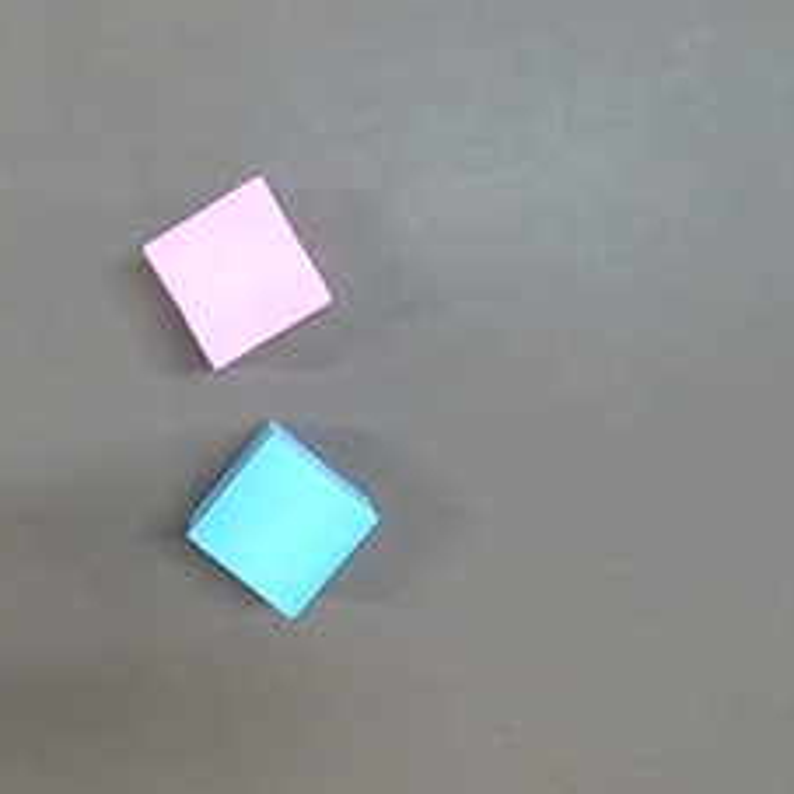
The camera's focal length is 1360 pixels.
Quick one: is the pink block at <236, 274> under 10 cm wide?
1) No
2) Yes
2) Yes
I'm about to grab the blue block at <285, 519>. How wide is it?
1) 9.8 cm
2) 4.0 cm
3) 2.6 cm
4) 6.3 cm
4) 6.3 cm
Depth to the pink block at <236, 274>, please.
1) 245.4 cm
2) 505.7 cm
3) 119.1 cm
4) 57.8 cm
4) 57.8 cm
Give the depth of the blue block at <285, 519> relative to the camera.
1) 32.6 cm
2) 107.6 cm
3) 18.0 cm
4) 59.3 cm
4) 59.3 cm
